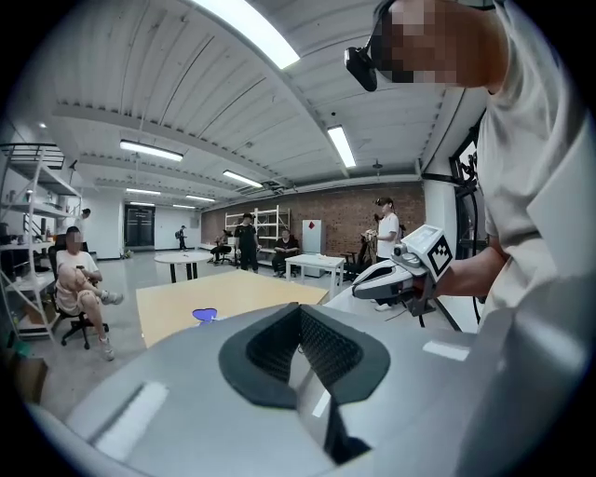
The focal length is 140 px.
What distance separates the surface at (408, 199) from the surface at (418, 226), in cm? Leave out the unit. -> 73.9
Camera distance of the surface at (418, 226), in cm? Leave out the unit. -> 290.4
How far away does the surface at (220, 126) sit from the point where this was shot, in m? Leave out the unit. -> 1.843
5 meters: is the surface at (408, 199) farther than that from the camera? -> No.
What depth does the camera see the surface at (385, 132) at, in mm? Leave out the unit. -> 1892
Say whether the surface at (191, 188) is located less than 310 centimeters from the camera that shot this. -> No.
